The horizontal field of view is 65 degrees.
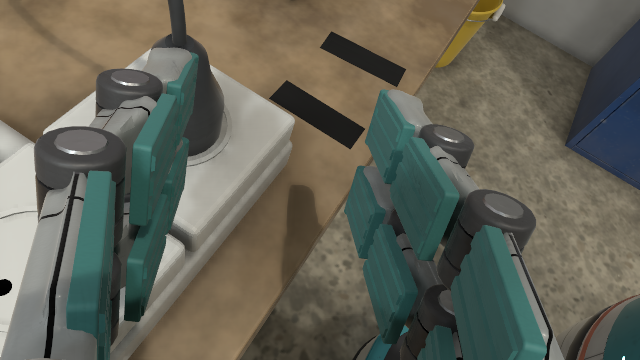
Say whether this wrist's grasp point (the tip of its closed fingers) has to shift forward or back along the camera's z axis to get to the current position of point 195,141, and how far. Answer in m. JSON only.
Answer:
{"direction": "forward", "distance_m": 0.052}

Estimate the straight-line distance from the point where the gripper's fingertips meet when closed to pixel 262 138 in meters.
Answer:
0.076

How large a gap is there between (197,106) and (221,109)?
0.015 m

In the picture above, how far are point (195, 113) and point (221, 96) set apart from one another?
0.017m

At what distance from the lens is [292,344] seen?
1.094 m

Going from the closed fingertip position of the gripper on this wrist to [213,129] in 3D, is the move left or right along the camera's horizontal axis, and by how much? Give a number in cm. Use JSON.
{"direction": "left", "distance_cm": 3.1}

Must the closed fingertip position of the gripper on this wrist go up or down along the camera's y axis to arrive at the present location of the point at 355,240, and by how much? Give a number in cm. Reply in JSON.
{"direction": "down", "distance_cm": 2.3}

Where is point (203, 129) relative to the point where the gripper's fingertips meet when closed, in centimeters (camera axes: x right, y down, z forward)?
(-3.4, -1.6, 4.8)

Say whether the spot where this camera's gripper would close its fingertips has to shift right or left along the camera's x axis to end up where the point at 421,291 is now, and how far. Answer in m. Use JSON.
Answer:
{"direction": "right", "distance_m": 0.038}

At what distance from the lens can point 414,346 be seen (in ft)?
0.397

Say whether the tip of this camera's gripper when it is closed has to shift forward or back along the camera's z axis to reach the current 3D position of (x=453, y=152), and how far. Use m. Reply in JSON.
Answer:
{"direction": "back", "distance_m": 0.020}

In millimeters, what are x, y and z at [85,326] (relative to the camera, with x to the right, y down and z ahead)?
(-29, 18, 61)

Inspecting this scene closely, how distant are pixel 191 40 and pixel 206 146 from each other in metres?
0.046

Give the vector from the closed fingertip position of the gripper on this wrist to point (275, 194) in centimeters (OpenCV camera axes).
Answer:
(-1.1, 1.1, 10.6)

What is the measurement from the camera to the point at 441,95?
1.625m

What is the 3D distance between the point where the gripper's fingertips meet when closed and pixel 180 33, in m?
0.063

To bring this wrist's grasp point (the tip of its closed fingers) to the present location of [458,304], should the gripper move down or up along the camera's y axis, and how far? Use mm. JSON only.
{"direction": "down", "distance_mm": 28}

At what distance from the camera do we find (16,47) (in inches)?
10.40

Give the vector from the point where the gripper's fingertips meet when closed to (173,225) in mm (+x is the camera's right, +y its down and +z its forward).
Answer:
(-45, 21, 45)

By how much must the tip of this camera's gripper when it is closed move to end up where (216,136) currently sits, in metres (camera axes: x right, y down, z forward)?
(-0.032, -0.015, 0.063)
